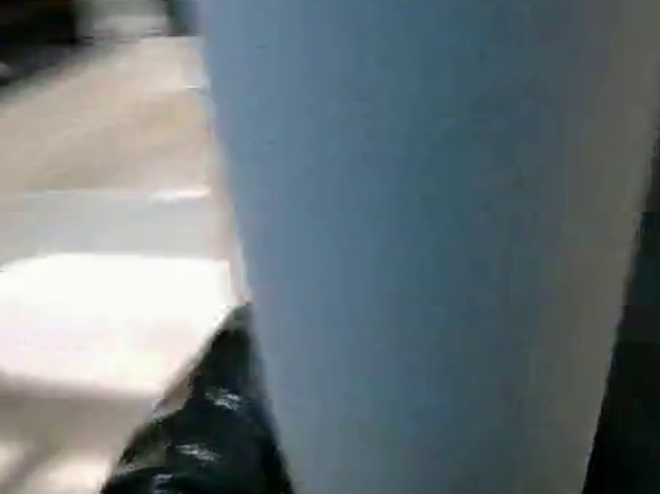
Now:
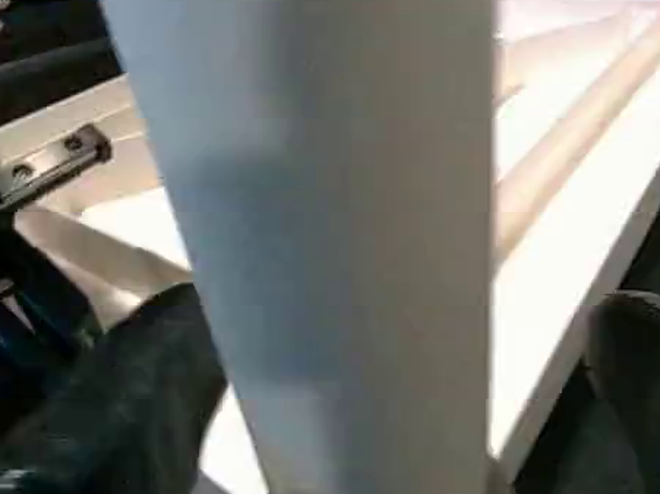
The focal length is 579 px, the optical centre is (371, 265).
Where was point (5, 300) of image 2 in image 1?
out of view
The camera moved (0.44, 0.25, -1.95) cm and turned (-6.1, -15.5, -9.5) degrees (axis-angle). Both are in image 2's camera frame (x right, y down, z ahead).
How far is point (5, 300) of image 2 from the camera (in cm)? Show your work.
In image 1: out of view, so can't triangulate
Depth ≈ 20.5 cm
